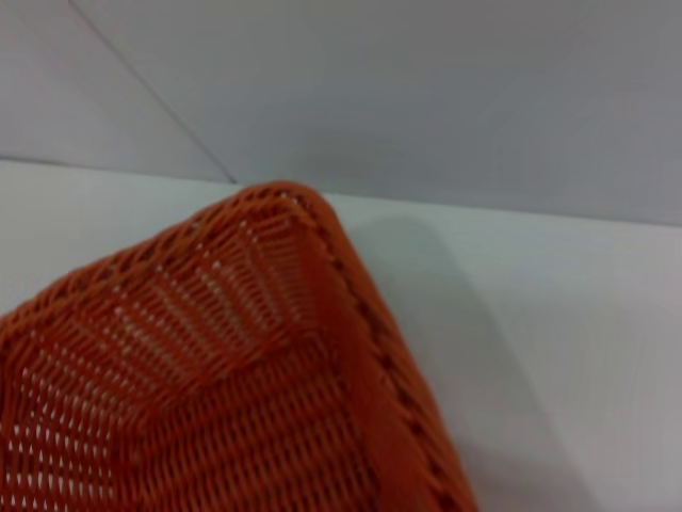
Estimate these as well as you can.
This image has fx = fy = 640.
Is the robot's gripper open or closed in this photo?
Can't tell; no gripper is visible
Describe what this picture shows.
A slightly blurry view looks down into an orange-red woven basket on a white surface, with a pale wall or panel behind it.
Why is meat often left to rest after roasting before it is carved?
Resting helps the meat hold on to its juices when it is cut.
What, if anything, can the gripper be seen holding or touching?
No gripper is in view, so nothing can be seen being held or touched by one.
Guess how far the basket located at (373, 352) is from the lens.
249 mm
